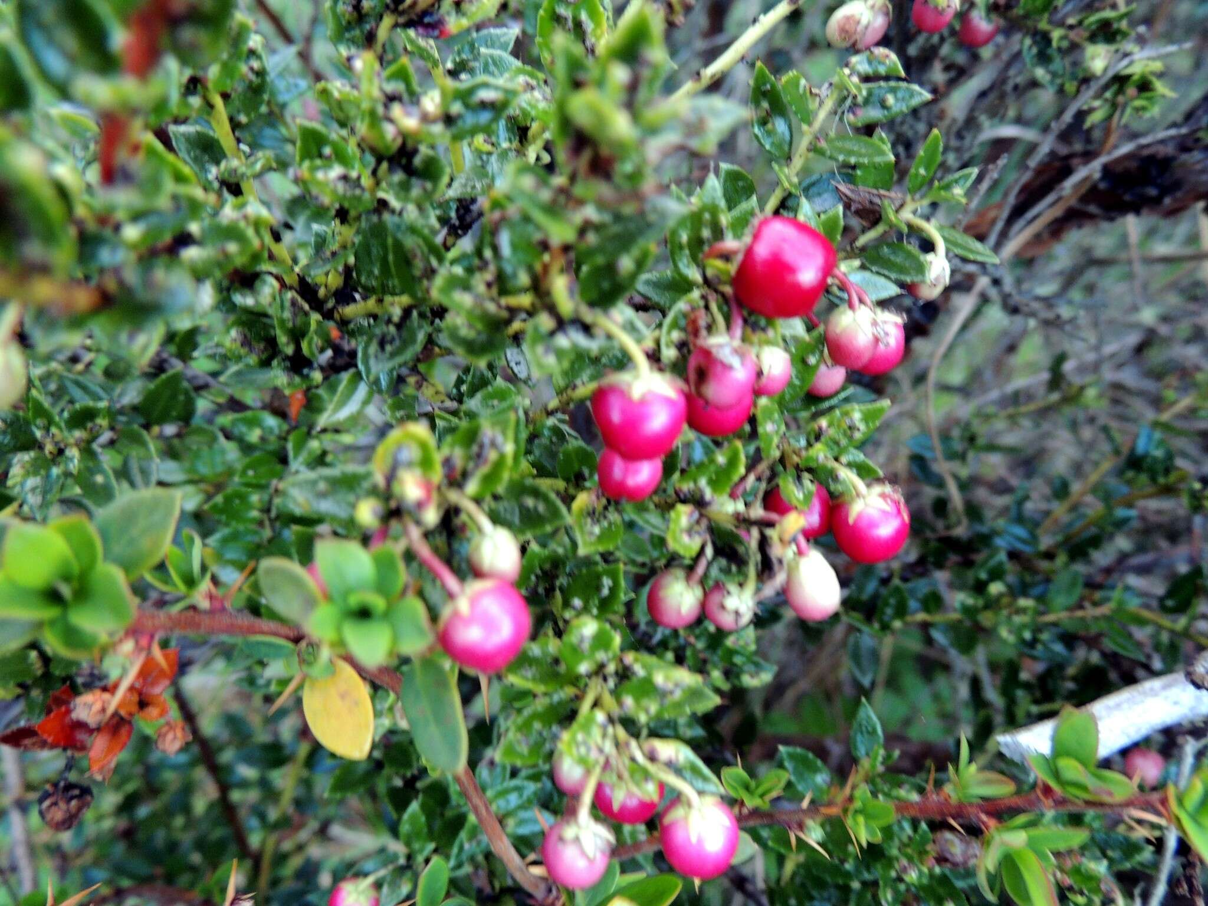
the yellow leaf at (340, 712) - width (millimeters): 8
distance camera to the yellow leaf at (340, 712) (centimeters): 12.9
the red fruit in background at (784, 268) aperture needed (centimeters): 1.0
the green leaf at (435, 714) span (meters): 0.013
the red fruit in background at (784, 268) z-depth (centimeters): 11.7
